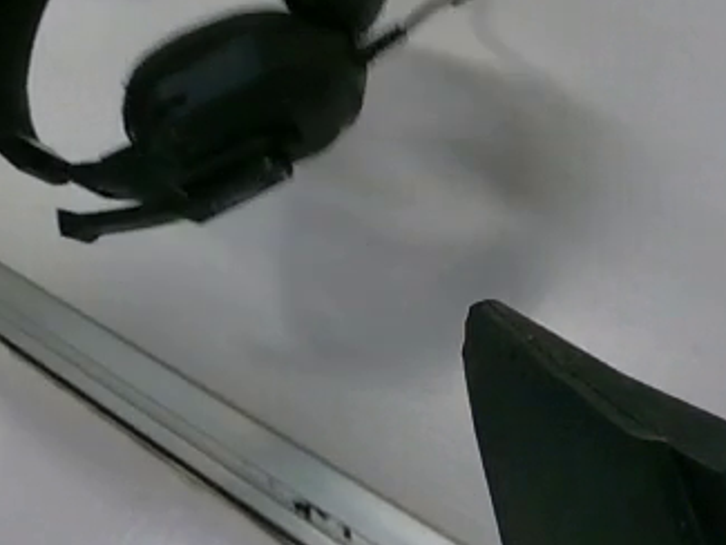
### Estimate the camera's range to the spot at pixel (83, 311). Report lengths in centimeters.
Approximately 52.3 centimeters

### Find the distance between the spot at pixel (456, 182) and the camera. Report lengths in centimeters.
Approximately 45.1 centimeters

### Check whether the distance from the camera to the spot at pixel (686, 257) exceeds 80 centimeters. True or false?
False

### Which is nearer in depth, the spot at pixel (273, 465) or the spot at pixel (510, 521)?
The spot at pixel (510, 521)

